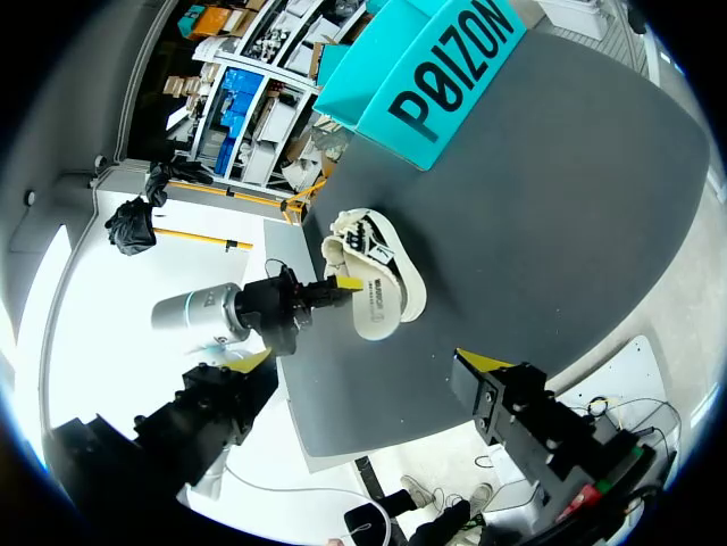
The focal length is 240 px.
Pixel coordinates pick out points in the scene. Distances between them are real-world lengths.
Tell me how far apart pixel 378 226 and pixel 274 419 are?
5.019 feet

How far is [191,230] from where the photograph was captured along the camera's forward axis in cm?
179.6

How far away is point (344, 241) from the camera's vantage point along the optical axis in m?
0.354

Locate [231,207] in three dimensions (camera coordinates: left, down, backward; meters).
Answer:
(1.331, -0.625, -2.049)

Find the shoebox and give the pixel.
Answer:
(437, 68)

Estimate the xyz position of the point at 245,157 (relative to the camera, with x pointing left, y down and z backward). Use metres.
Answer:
(1.186, -1.122, -1.972)

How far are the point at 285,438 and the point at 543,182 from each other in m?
1.750

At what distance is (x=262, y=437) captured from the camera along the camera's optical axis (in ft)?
3.837

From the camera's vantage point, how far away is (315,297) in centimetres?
34.4

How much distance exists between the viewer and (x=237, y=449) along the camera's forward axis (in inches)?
39.89

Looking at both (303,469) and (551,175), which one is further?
(303,469)

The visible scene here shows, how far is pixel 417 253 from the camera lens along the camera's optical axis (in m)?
0.376

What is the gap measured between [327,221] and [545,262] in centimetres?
53.3

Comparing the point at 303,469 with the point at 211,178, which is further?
the point at 211,178

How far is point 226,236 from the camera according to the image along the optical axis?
2025mm

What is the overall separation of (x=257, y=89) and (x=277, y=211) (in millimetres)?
1309

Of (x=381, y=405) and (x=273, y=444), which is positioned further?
(x=273, y=444)

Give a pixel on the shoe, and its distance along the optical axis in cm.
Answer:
(381, 286), 33.5 cm

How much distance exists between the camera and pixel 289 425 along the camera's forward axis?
4.176ft
